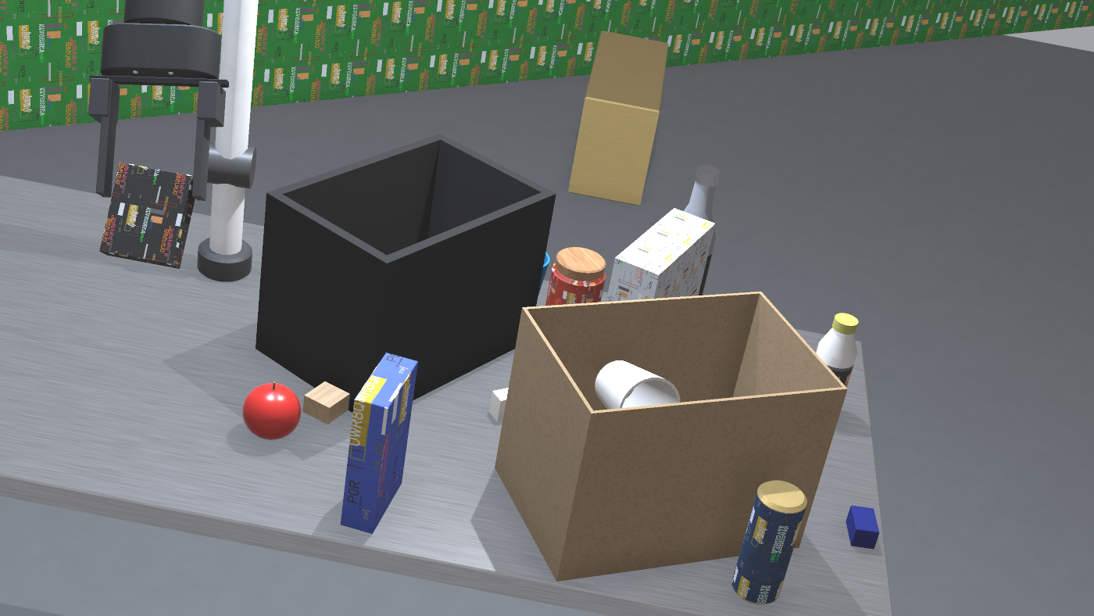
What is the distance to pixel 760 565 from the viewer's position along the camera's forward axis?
1656mm

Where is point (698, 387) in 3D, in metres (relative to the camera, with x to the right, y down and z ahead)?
(0.181, 0.094, 1.866)

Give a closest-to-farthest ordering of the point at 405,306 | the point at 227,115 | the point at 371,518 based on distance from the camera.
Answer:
1. the point at 371,518
2. the point at 405,306
3. the point at 227,115

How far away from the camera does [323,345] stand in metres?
1.867

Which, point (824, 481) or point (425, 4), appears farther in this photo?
point (425, 4)

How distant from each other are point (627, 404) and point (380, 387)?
29.5cm

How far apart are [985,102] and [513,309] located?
3.944 metres

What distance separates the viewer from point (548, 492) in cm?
167.4

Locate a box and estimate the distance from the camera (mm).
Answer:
[148, 216], 1476 mm

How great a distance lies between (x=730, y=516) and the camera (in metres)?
1.712

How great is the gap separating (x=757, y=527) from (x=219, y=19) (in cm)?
313.2

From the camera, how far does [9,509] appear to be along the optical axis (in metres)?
2.924

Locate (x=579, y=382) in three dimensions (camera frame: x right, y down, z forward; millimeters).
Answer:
(37, 85, 1794)

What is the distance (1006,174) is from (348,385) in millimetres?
3618

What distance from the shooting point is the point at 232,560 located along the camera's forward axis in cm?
289.9

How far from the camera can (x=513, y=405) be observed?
5.750 feet

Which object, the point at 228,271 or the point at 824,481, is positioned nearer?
the point at 824,481

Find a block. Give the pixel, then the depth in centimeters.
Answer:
[862,527], 179.1 centimeters

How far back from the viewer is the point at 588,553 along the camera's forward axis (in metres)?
1.662
